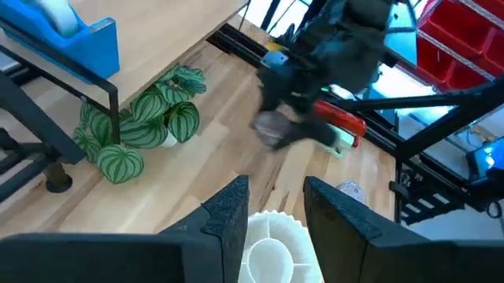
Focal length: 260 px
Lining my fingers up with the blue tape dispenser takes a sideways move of 8.3 inches left.
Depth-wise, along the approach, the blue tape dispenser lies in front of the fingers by 6.8 inches.
